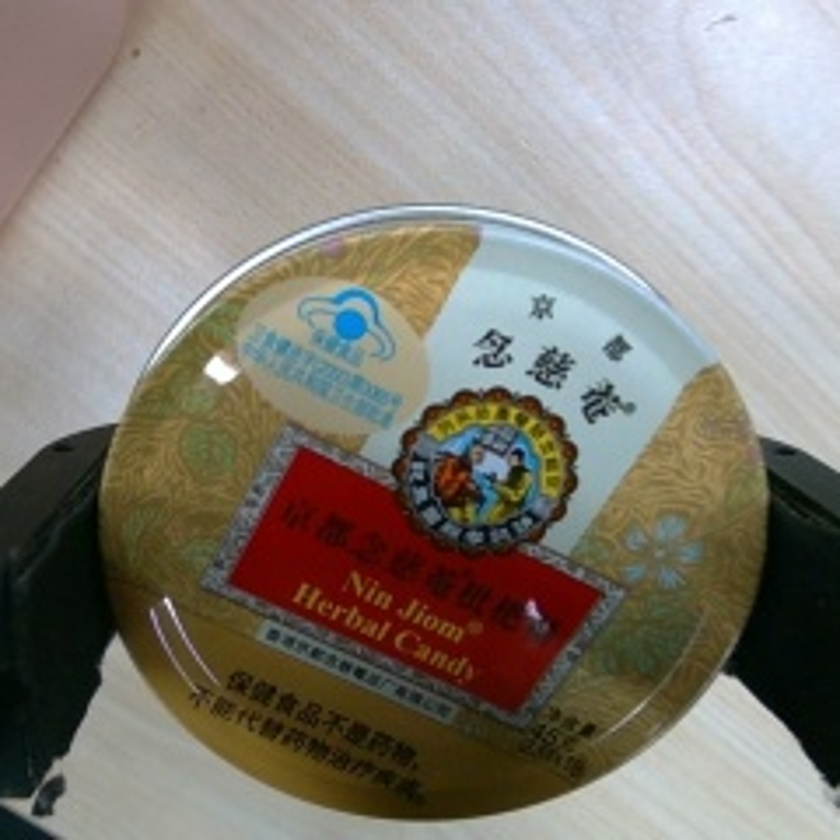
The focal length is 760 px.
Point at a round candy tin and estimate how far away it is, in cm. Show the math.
Pixel: (432, 491)
Opposite edges: (206, 740), (654, 292)
Span in the image = √((654 - 206)² + (740 - 292)²) = 634 px
Physical span ≈ 5.9 cm
Depth = focal length × physical span / span in the image = 760 × 5.9 / 634 = 7.1 cm
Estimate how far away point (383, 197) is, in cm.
15.9
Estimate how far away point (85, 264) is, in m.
0.163
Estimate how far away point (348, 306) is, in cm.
6.3
